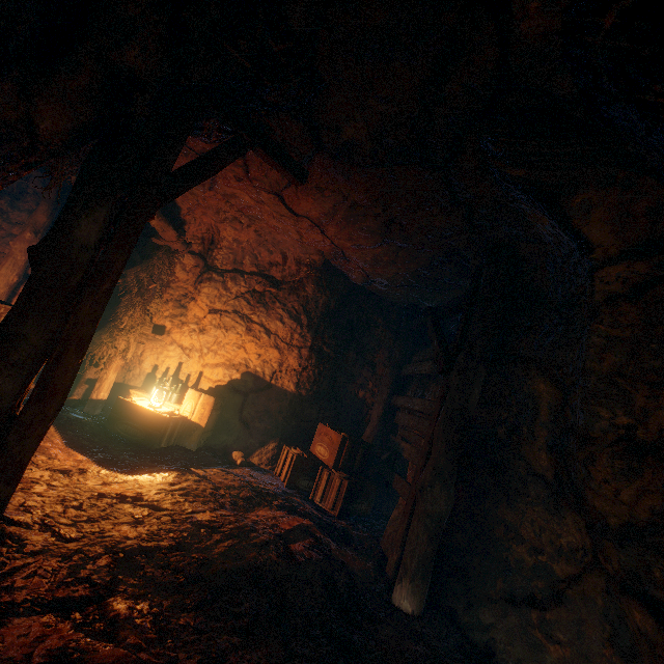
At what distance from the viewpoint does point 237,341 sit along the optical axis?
751cm

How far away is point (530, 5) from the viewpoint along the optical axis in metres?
2.02

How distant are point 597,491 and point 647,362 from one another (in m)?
1.07

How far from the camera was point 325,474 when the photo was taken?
5.80m

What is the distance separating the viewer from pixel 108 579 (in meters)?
2.62

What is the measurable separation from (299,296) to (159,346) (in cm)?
318

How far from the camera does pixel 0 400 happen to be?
232cm

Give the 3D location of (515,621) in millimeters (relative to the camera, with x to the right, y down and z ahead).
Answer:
(1788, 2832, 3242)

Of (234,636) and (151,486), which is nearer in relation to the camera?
(234,636)

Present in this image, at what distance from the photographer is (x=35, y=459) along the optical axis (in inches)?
159

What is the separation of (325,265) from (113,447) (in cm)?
511

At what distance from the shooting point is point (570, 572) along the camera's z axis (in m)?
3.00

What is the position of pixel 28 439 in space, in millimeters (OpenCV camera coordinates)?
(-2232, 790, 2441)

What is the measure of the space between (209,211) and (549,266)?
5843 millimetres

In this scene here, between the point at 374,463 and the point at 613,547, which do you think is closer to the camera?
the point at 613,547

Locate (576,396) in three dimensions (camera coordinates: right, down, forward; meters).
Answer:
(2.31, 0.61, 3.14)

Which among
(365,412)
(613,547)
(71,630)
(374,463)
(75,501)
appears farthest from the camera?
(365,412)

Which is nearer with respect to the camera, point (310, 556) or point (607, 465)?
point (607, 465)

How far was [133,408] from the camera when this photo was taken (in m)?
5.90

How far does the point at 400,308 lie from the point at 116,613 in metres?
7.10

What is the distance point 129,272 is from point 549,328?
288 inches

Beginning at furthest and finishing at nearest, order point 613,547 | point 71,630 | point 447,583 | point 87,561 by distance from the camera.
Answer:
point 447,583
point 87,561
point 613,547
point 71,630

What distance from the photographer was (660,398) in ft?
7.80
